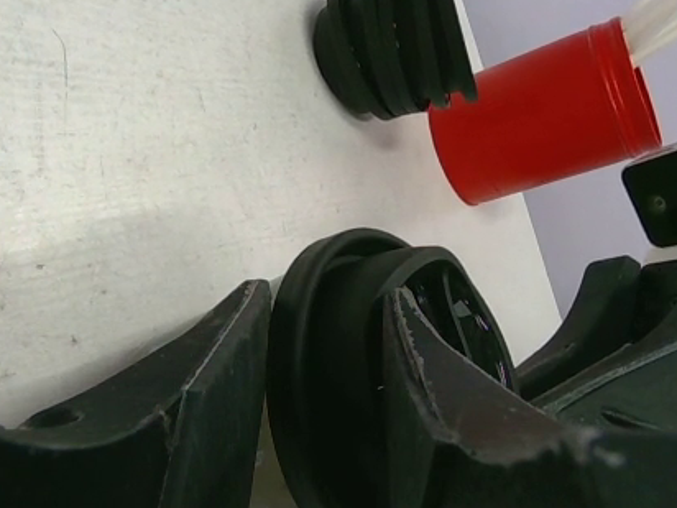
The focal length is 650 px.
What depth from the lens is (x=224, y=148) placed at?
285 millimetres

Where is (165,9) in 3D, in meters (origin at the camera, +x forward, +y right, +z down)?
(0.273, -0.075, -0.105)

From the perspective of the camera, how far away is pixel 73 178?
0.214 m

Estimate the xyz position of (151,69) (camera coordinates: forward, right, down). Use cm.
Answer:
(25.8, -7.5, -7.4)

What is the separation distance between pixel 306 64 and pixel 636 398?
25.1 cm

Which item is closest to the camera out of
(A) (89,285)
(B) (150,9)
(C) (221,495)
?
(C) (221,495)

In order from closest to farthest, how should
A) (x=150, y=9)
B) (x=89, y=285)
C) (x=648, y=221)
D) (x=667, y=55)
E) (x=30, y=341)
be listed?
(x=30, y=341), (x=89, y=285), (x=150, y=9), (x=648, y=221), (x=667, y=55)

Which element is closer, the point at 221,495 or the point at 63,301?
the point at 221,495

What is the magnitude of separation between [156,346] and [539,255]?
0.554 meters

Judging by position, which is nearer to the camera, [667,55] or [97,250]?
[97,250]

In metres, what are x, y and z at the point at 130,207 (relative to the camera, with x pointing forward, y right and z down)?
(0.232, -0.075, -0.017)

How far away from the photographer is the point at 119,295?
219 millimetres

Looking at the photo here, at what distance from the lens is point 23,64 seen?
208 millimetres

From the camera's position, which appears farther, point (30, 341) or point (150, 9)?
point (150, 9)

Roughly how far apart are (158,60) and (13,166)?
88mm

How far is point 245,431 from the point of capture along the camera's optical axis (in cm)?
11.1

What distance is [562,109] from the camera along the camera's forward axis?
1.522ft

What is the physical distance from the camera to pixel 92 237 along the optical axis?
0.707ft

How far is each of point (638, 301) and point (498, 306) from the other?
290 millimetres

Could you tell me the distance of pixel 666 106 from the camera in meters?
0.676

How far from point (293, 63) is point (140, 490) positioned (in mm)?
321

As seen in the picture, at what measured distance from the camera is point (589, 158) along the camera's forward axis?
19.01 inches

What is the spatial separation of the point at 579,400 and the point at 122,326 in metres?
0.148
